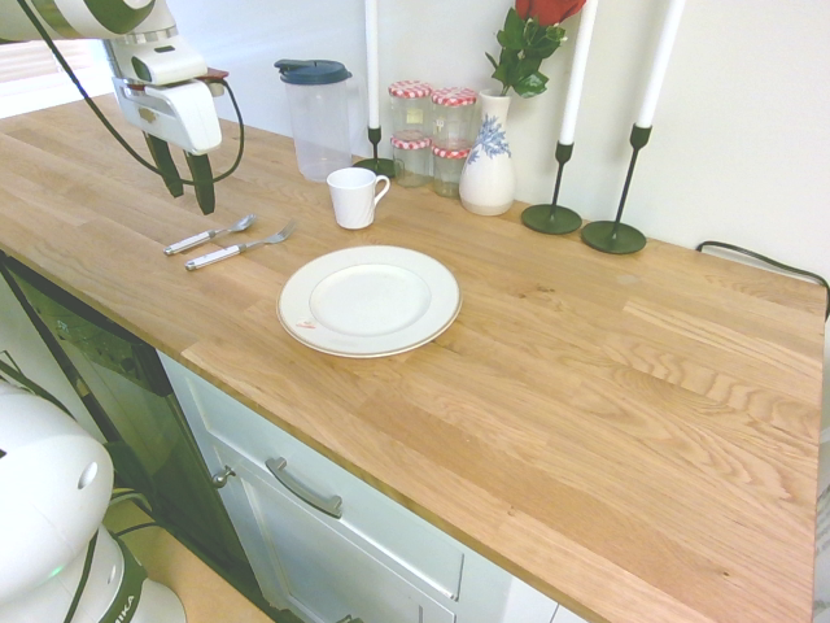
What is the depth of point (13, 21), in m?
0.473
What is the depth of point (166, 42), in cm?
57.9
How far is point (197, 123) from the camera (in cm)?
58.6
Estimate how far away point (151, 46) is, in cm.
56.7
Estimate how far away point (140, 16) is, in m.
0.499
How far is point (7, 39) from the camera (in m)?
0.497
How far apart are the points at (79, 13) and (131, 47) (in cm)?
9.2
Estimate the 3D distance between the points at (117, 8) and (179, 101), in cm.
10.6
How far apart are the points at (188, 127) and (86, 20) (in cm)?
13.2
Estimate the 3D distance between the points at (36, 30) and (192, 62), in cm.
14.0
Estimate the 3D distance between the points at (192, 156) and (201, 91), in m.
0.084
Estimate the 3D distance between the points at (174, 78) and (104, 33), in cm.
7.6
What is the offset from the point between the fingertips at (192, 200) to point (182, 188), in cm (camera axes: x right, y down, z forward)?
-2.5, -2.2, 2.4
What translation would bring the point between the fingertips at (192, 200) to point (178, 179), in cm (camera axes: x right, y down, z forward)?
-2.7, -3.3, 1.4
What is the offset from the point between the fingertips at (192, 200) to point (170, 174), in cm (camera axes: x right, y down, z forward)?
-3.3, -3.8, 0.3
